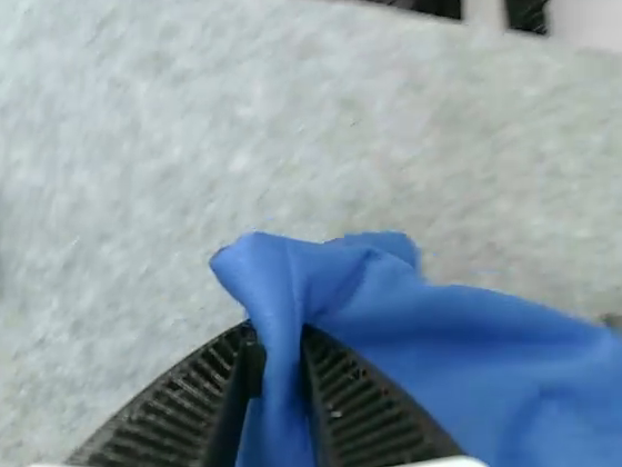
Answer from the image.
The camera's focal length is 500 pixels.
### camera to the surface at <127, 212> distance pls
10.0 inches

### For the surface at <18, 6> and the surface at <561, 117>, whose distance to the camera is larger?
the surface at <561, 117>

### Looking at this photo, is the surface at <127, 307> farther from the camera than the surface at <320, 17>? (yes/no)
no

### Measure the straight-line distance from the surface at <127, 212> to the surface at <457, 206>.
7.2 inches

